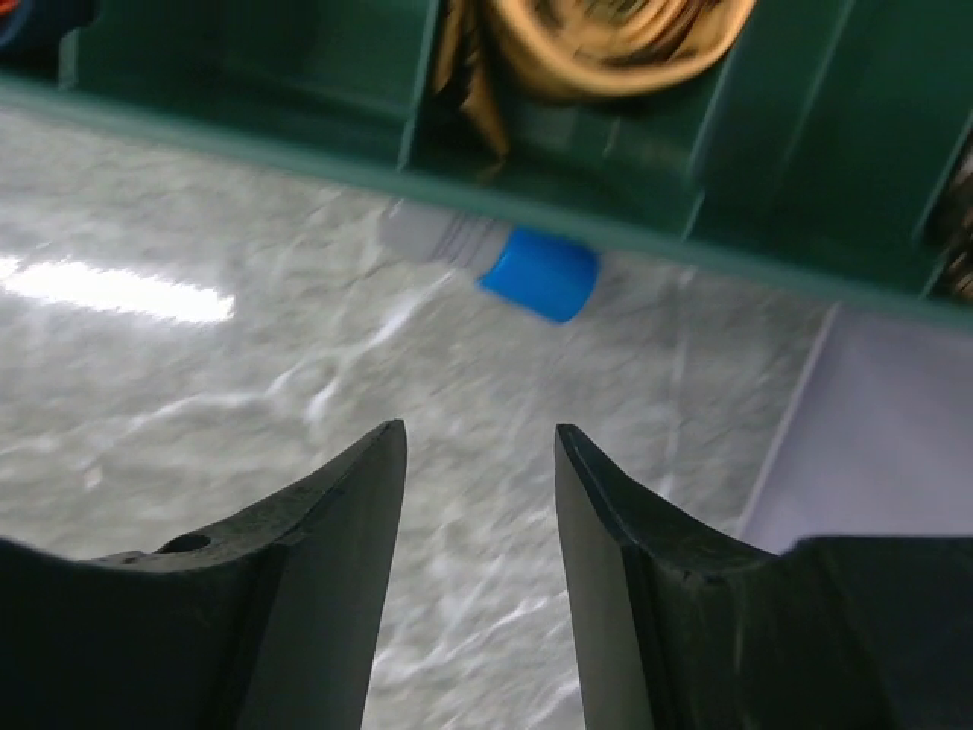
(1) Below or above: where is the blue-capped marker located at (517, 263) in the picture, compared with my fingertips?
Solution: above
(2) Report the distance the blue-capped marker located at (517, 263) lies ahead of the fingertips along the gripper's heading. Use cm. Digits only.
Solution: 5.4
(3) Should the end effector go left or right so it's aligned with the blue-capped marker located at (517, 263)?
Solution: right
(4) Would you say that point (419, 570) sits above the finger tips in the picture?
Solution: no
